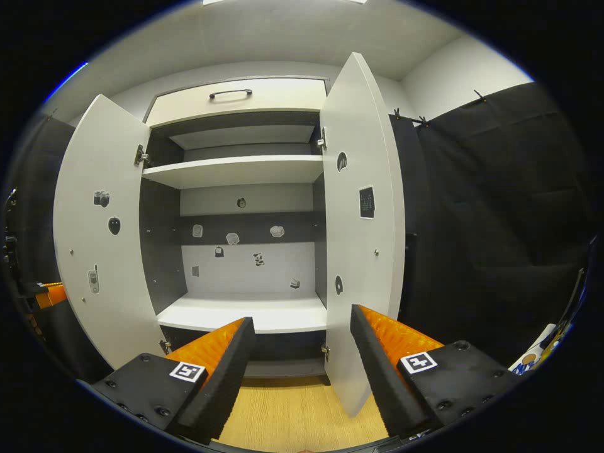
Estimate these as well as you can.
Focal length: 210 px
1. What's the z-distance of the point at (207, 320) from the camera (m)? Just the number.
0.46
2. What's the z-distance of the point at (461, 277) from the camera (m)? Just the number.
0.81
3. What's the z-distance of the point at (433, 274) from the camera (m)? Just the number.
0.96
4. What's the z-distance of the point at (201, 286) from the camera (m)? Just the number.
0.68
5. What's the z-distance of the point at (296, 365) from the camera (m)? Just the number.
0.51
6. What's the z-distance of the point at (333, 159) from the camera (m)? Just the number.
0.37
7. how far apart the point at (461, 277) and the point at (201, 286)
Answer in m. Just the number.
1.26
8. Find the distance between the point at (414, 147) and the camera. Answer in m. Just the number.
0.97
